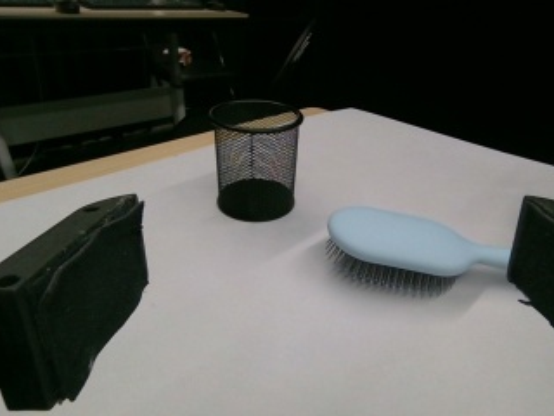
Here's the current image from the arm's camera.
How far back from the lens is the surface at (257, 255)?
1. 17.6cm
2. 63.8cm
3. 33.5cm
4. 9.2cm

3

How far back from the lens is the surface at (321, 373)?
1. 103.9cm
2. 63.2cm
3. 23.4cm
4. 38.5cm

3

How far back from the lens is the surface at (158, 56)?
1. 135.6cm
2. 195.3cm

2

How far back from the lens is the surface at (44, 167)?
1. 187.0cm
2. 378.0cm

1

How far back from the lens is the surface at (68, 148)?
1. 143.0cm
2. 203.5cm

2

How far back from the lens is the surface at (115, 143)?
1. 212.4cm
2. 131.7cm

1

